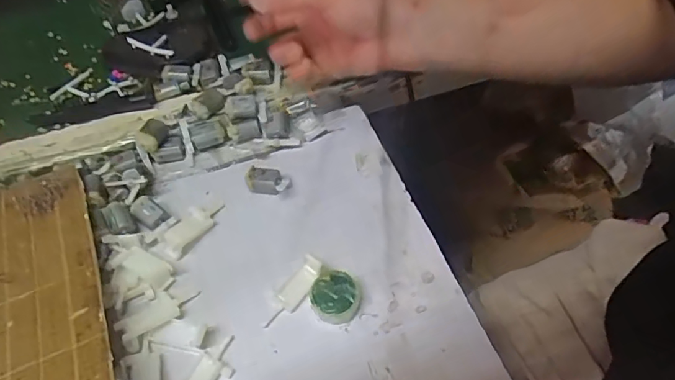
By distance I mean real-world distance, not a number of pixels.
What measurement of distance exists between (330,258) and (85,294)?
0.169m

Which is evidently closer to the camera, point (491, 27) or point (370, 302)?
point (370, 302)

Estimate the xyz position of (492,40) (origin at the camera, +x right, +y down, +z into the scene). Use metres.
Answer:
(0.116, -0.112, 0.381)

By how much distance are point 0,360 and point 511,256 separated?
93.6 cm

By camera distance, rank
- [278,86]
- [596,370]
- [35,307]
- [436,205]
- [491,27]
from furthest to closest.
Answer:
1. [436,205]
2. [278,86]
3. [491,27]
4. [596,370]
5. [35,307]

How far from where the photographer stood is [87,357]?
25.9cm

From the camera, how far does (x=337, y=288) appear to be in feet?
1.037

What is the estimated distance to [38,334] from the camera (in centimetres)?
27.3

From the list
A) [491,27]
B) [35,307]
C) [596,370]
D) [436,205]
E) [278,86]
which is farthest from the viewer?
[436,205]

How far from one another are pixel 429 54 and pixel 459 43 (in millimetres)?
23

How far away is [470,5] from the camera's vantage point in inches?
14.48

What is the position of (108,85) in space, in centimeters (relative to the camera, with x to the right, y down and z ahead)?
(-23.0, -10.5, 46.7)

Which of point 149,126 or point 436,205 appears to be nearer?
point 149,126

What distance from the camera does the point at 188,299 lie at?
327 mm

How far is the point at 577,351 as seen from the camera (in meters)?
0.352

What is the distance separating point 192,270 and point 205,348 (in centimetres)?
6.3

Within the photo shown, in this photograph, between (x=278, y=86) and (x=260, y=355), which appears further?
(x=278, y=86)

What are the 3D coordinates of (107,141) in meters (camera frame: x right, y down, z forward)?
(-0.204, -0.043, 0.407)

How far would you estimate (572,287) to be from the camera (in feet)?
1.307

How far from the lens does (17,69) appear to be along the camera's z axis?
1.618 ft

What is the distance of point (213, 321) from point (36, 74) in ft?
1.182

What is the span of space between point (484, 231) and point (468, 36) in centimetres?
68.6

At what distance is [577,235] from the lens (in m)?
0.984
